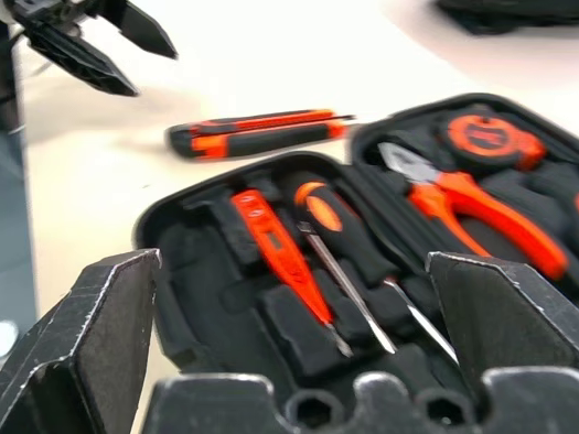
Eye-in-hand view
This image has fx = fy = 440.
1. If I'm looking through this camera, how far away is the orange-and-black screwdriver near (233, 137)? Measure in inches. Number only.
13.1
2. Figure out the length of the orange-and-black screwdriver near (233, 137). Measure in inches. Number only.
5.6
